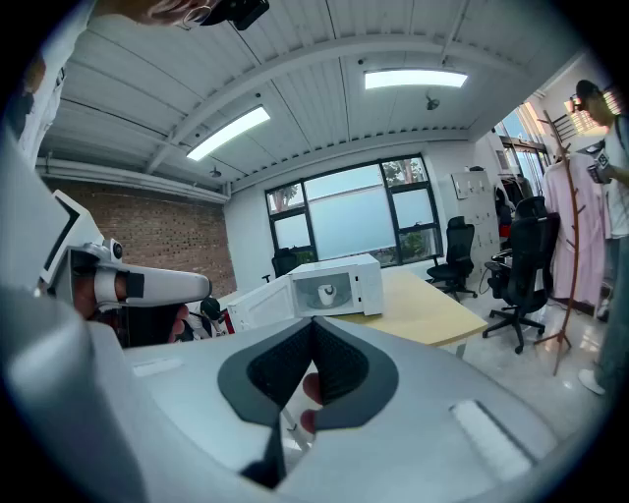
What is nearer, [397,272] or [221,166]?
[397,272]

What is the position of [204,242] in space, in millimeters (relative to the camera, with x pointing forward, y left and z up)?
(2786, 2384, 131)

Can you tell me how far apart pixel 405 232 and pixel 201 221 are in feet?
13.978

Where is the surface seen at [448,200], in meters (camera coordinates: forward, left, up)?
(2.045, -2.362, 0.839)

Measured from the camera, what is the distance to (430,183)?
2.390 m

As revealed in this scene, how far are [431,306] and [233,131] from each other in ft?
7.498

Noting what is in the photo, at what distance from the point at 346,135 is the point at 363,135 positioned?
0.333m

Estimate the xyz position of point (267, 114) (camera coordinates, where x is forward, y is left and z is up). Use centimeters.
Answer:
(120.9, 49.8, 140.7)

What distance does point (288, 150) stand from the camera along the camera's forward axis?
247.8 centimetres

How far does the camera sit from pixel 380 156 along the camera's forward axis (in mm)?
2579

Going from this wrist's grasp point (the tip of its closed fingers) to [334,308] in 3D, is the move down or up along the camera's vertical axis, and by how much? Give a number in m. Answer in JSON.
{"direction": "down", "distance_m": 0.252}

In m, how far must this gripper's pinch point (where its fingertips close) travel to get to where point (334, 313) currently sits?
0.665

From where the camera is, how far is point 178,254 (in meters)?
2.160

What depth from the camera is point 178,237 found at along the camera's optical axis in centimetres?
219.5

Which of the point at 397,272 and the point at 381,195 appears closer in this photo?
the point at 397,272

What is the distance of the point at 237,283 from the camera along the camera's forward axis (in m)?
3.476

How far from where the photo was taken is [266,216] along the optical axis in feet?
10.841

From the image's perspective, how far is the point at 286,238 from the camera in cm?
334.7

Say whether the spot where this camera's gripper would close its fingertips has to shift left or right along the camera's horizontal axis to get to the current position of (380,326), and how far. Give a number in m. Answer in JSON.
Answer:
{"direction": "right", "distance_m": 0.276}

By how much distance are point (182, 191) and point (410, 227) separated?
437.3cm

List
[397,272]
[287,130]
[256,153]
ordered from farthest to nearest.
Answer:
1. [256,153]
2. [287,130]
3. [397,272]

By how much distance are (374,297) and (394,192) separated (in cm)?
277.5

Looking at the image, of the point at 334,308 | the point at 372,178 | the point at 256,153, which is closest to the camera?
the point at 334,308

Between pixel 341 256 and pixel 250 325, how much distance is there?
2716 mm

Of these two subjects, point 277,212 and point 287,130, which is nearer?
point 287,130

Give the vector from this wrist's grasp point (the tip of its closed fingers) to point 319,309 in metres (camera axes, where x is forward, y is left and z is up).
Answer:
(0.622, -0.031, -0.264)

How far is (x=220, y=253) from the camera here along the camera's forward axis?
10.391 ft
